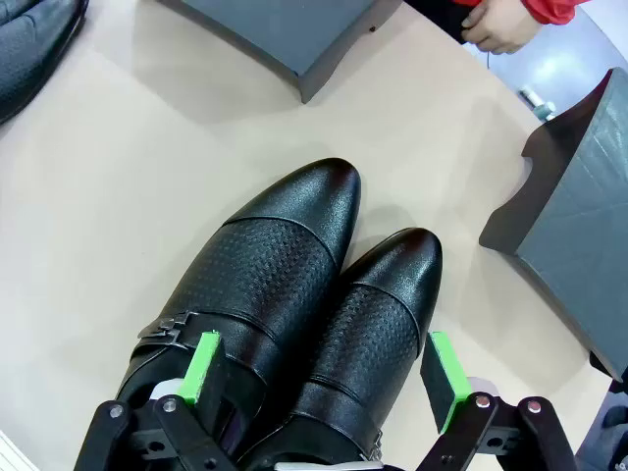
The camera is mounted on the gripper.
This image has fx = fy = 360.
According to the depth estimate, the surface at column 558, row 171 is 23.4 centimetres from the camera.
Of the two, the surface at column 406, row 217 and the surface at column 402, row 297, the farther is the surface at column 406, row 217.
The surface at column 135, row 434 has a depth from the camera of 8.8 centimetres.
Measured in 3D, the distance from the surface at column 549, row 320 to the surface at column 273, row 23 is 34.9 centimetres.
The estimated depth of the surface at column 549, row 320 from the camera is 29.0 centimetres.
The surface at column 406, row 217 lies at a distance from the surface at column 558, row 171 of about 13.3 centimetres.
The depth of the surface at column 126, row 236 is 23.8 centimetres.
